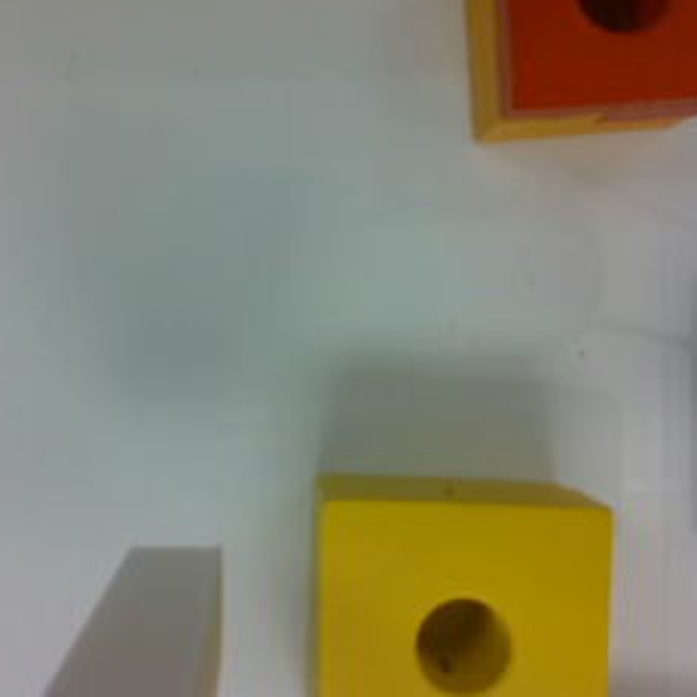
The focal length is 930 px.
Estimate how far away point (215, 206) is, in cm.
18.9
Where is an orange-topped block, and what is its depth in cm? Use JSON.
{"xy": [582, 47], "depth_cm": 16.0}
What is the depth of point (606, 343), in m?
0.19
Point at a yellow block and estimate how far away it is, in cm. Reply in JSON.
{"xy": [457, 585], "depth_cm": 16.2}
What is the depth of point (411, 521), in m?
0.16
